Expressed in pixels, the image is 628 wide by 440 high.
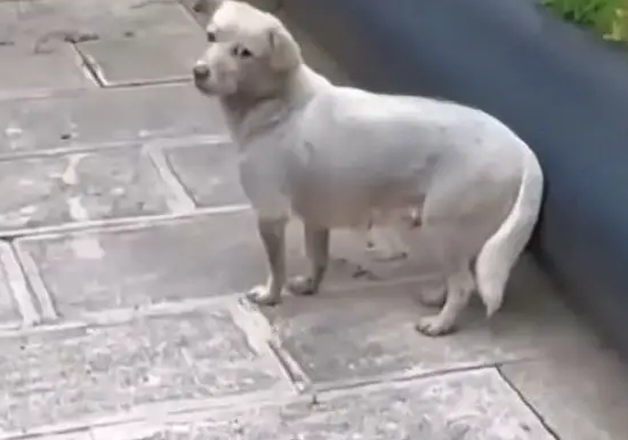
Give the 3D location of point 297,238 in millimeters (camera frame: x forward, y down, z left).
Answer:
(2934, 33, 30)

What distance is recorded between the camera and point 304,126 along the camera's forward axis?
2.59 m

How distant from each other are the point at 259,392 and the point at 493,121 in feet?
1.93

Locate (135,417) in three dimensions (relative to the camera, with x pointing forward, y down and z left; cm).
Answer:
(236, 29, 26)

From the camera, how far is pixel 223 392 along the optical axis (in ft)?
7.96

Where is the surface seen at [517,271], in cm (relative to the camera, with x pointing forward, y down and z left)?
(285, 9, -36)

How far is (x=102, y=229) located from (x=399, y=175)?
2.05 ft

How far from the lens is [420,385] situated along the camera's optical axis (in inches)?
97.2

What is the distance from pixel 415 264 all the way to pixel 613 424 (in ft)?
1.85

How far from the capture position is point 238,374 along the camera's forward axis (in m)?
2.48

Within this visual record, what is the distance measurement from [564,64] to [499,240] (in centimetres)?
34

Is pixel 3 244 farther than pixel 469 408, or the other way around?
pixel 3 244

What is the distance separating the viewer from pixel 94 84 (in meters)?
3.57

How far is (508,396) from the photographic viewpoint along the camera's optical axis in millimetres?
2457

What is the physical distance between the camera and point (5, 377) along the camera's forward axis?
8.03ft

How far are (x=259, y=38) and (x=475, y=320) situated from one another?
1.95ft

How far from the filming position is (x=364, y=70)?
10.8 feet

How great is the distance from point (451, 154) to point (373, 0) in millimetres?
743

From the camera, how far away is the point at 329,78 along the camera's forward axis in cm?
357

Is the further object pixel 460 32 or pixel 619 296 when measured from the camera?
pixel 460 32
